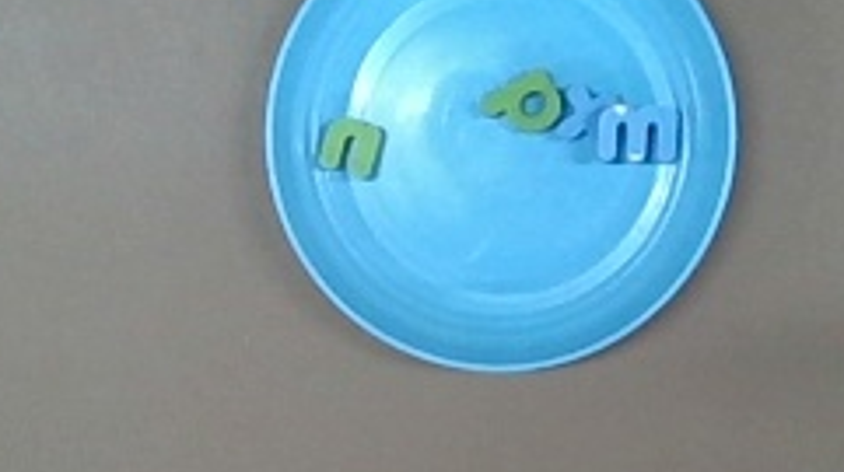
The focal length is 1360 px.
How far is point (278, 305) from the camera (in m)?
0.62
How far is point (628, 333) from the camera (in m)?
0.61
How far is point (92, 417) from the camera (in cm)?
62.7
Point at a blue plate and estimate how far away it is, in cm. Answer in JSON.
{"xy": [495, 242], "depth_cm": 60.4}
